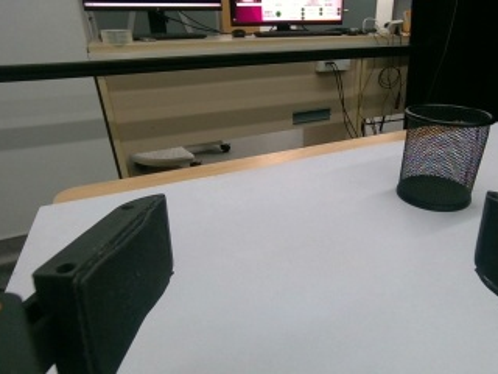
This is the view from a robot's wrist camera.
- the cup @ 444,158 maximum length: 5.0 inches
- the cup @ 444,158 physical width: 3.0 inches
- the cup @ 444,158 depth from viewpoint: 13.5 inches
